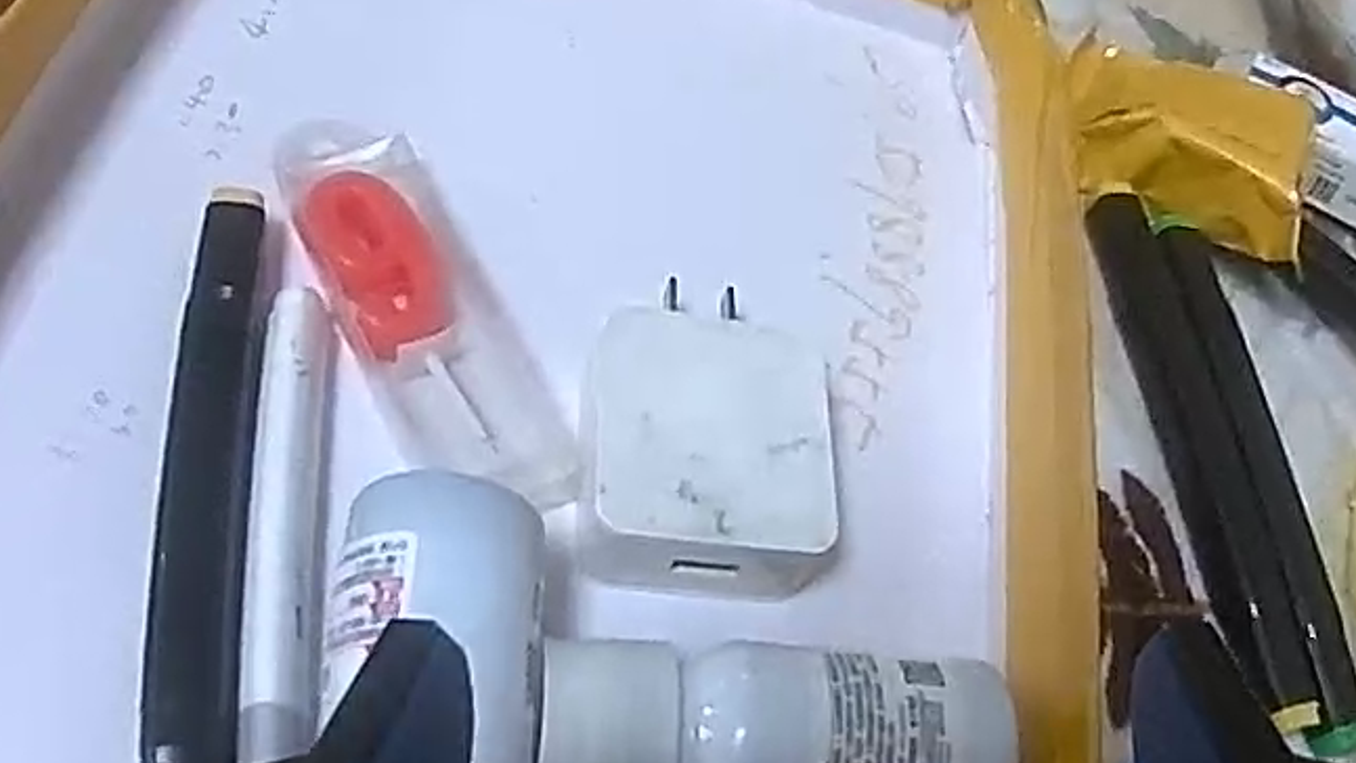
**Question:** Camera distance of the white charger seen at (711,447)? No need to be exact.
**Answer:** It's about 23 cm away.

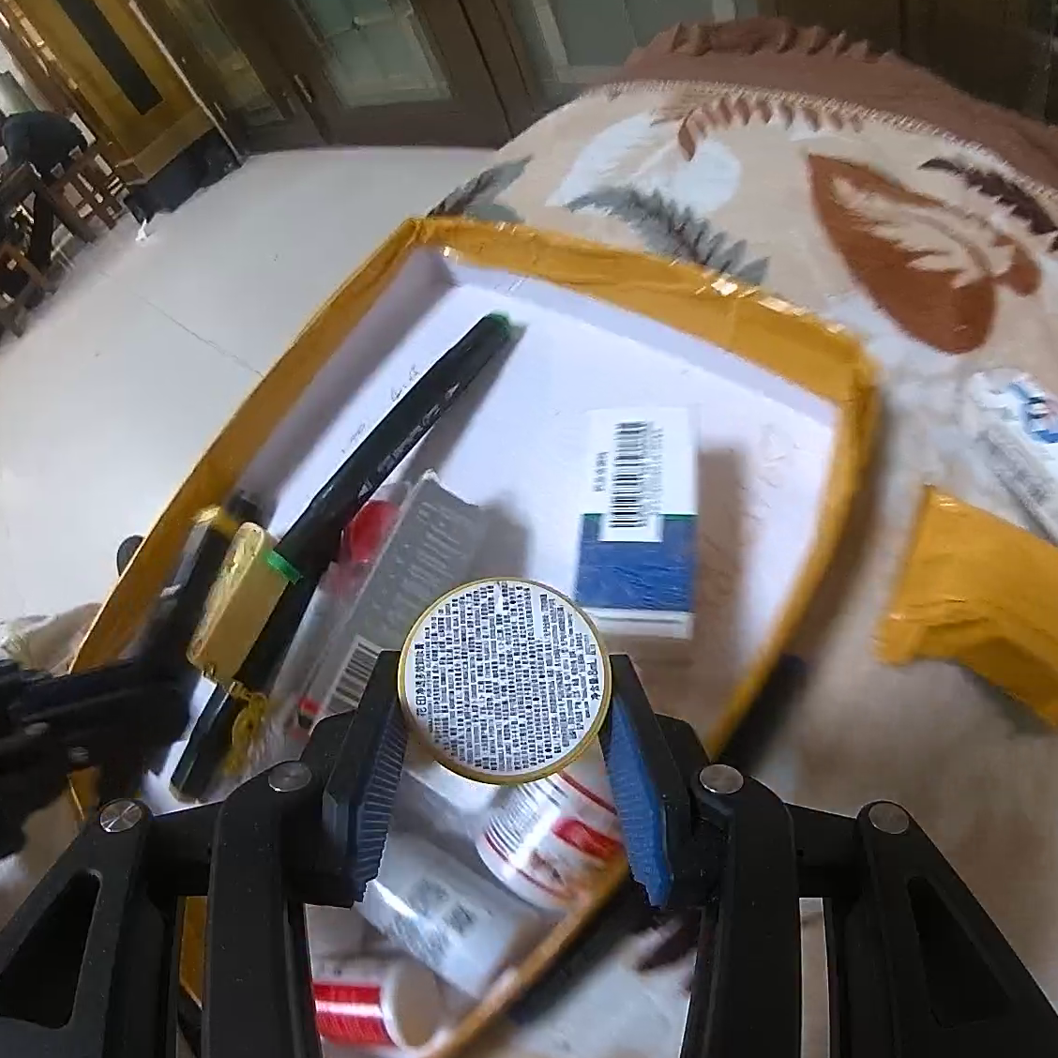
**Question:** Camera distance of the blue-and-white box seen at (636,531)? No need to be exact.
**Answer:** It's about 16 cm away.

